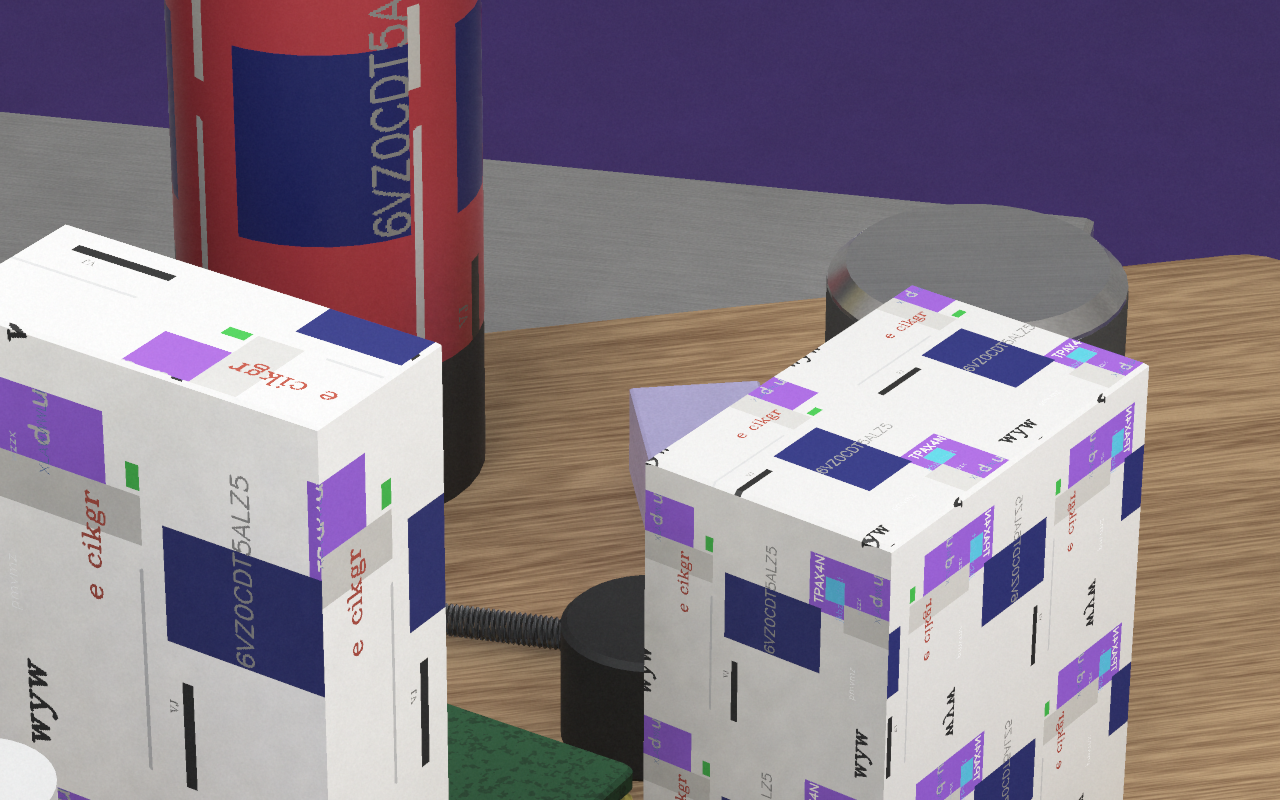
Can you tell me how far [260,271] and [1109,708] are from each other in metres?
0.280

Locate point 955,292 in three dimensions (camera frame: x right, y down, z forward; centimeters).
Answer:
(6.8, -2.3, 111.1)

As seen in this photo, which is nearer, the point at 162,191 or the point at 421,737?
the point at 421,737

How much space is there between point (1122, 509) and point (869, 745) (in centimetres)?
8.5

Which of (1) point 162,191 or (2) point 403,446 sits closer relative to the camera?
(2) point 403,446

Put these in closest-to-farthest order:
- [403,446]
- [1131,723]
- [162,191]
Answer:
[403,446], [1131,723], [162,191]

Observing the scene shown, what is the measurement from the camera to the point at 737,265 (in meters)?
1.389

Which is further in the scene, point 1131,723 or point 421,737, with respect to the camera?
point 1131,723

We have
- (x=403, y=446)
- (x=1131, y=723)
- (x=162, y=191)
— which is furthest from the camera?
(x=162, y=191)

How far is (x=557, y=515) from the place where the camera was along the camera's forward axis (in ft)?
4.164

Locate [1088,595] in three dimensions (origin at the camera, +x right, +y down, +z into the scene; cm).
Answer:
(8.9, 3.9, 102.2)

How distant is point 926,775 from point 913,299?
105 mm

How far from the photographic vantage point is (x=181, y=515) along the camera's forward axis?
94.8 centimetres

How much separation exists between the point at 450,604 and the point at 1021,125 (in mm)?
2012

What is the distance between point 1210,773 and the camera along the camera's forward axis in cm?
116.8

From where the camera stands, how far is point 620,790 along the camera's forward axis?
111.2cm

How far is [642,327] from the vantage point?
53.38 inches

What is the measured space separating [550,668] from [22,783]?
0.357m

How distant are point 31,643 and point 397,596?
0.252ft

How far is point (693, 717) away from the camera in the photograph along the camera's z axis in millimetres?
999

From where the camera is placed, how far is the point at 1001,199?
10.181 feet

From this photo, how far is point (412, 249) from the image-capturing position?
1.233 meters

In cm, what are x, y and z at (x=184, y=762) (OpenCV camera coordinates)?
(-8.6, 6.9, 97.5)
